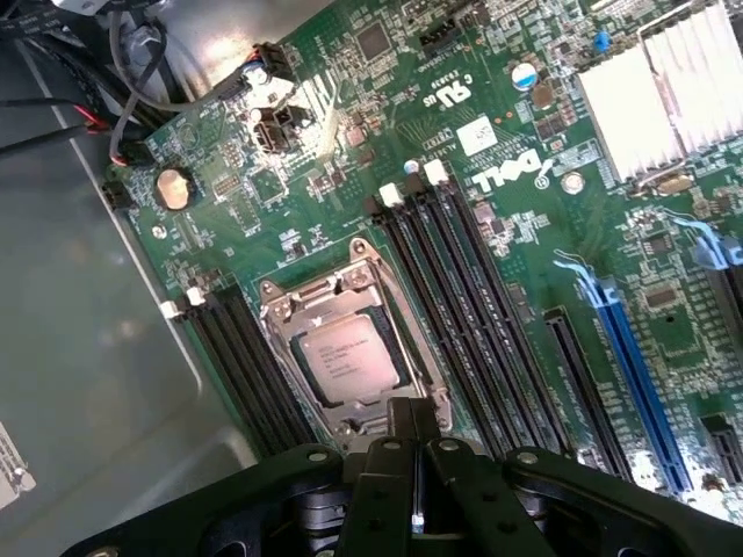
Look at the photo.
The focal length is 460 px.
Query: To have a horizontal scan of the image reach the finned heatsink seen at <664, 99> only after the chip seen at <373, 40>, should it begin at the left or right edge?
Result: Left.
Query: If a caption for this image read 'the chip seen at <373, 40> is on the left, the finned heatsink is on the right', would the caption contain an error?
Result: No.
